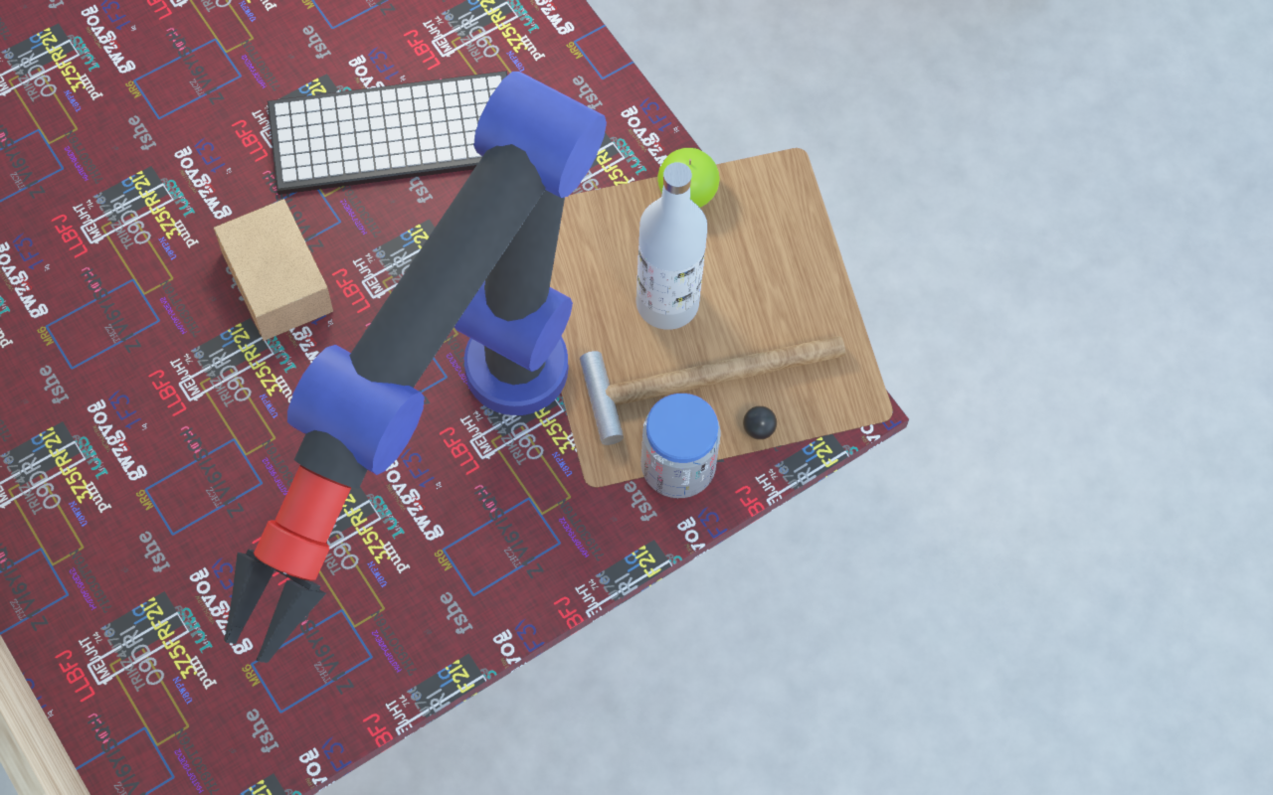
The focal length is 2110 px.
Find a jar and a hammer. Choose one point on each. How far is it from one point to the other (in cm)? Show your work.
Jar: at (680, 445), depth ≈ 233.8 cm
Hammer: at (689, 379), depth ≈ 247.3 cm
Gap in the image plane ≈ 7.6 cm
Depth gap = 247.3 - 233.8 = 13.5 cm
Total distance = √(gap in the image plane² + depth gap²) = √(7.6² + 13.5²) = 15.5 cm
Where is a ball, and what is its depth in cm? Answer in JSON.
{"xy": [760, 422], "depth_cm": 243.7}
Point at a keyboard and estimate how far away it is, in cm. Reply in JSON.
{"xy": [378, 132], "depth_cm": 261.1}
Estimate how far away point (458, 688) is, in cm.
234.1
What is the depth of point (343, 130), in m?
2.611
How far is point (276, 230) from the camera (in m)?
2.499
